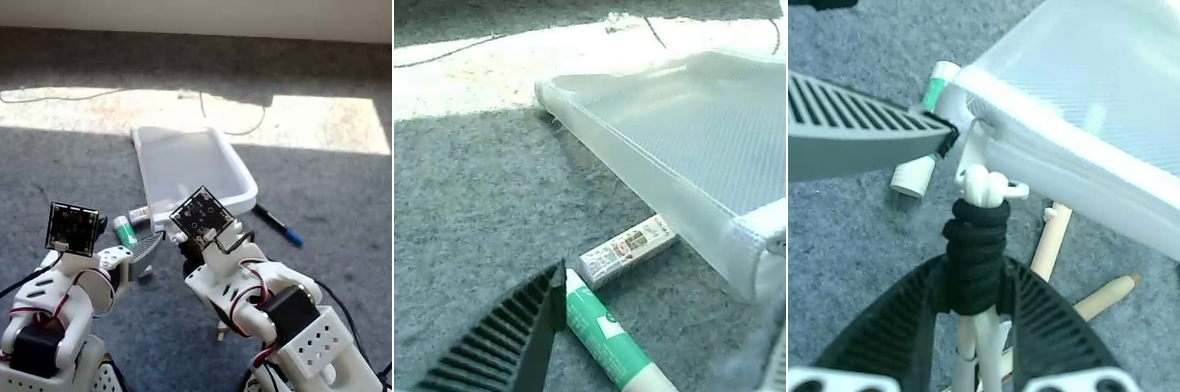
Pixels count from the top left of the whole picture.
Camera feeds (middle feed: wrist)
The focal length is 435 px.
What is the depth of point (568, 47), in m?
0.340
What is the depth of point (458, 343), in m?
0.095
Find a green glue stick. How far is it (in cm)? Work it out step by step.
Position in the image: (616, 347)
Opposite edges: (597, 362), (629, 335)
Size in pixels = sqrt((629 - 597)^2 + (362 - 335)^2) = 42 px
Physical size: about 1.9 cm
Depth = focal length * physical size / size in pixels = 435 * 1.9 / 42 = 19.7 cm
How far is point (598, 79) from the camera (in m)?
0.306
